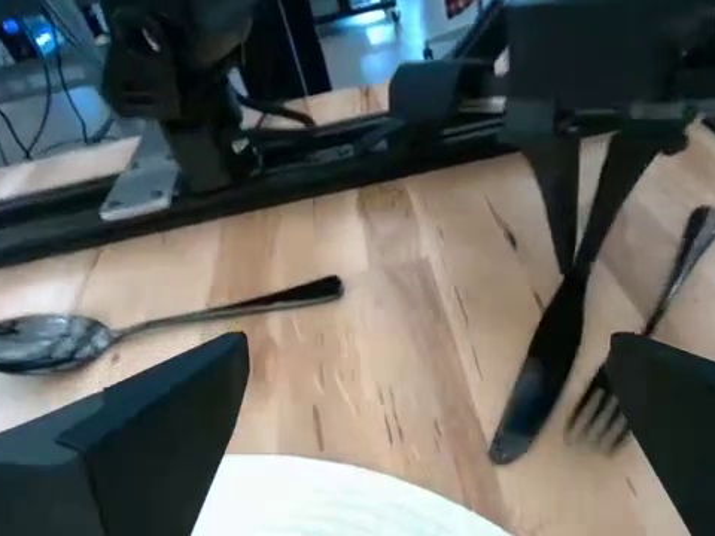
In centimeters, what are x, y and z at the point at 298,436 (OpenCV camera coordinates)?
(-2.4, 7.0, 20.1)

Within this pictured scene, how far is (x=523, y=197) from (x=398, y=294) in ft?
0.337

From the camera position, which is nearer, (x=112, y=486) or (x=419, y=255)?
(x=112, y=486)

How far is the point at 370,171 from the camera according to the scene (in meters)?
0.330

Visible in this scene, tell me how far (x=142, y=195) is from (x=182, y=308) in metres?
0.111

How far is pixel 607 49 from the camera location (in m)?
0.170

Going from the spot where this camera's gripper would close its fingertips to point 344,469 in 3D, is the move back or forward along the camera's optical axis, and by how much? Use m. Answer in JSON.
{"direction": "forward", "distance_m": 0.067}

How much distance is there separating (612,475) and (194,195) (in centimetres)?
29.8

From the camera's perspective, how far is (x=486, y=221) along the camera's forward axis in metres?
0.276

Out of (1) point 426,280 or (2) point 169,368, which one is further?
(1) point 426,280

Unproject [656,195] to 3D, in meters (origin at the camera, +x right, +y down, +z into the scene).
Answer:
(0.168, -0.041, 0.259)

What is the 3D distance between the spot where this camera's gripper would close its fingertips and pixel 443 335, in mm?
118

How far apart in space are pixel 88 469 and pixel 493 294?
0.202m

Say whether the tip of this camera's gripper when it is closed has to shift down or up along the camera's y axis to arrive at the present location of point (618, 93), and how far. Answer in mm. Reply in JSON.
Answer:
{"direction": "up", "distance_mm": 87}

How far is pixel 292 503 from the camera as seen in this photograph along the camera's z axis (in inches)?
6.95

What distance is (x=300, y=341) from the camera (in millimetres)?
241

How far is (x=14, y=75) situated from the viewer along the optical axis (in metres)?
2.587

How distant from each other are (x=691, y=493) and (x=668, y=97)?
0.153m

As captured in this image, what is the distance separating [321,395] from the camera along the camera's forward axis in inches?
8.48

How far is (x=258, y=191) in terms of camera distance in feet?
1.095

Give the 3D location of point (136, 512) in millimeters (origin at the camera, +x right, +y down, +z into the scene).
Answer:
(-31, 35, 69)

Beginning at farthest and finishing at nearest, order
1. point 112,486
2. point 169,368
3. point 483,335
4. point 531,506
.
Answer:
1. point 483,335
2. point 531,506
3. point 169,368
4. point 112,486

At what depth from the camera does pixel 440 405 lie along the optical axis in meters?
0.198

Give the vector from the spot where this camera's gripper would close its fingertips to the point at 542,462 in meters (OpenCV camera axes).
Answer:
(0.051, 0.051, 0.062)

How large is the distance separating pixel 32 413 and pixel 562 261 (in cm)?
27.3

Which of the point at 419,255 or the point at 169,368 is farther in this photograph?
the point at 419,255

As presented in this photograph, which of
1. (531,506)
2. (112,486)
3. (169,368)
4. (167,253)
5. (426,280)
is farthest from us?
(167,253)
